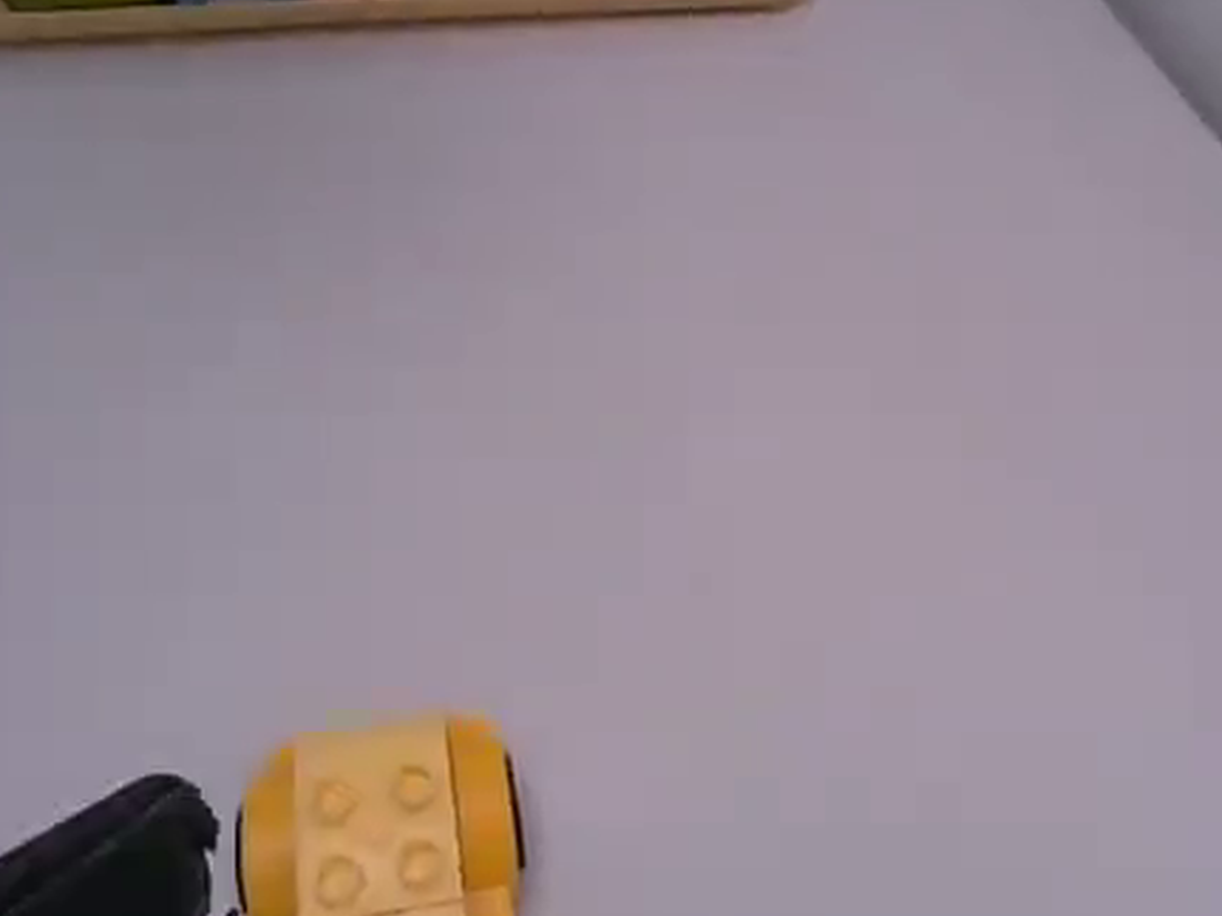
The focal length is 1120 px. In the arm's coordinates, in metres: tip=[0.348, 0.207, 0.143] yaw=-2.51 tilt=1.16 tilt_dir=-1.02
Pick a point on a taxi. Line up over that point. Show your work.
Taxi: at (378, 869)
Going straight down, the gripper lands: below the image
Gap right in the image ≈ -0.051 m
Gap up in the image ≈ 0.042 m
Image right, in the arm's axes = (cos(yaw), sin(yaw)) = (cos(-2.51), sin(-2.51)) = (-0.807, -0.590)
Image up, in the arm's axes = (-sin(yaw), cos(yaw)) = (0.590, -0.807)
Move = gap right × image right + gap up × image up = -0.051 × (-0.807, -0.590) + 0.042 × (0.590, -0.807) = (0.066, -0.004) m
New position = tip + move = (0.348, 0.207) + (0.066, -0.004) = (0.414, 0.203) m
Length of the move = √(0.066² + (-0.004)²) = 0.066 m
Lined up to begin with (within 0.02 m)? 0.066 ≥ 0.02, so no
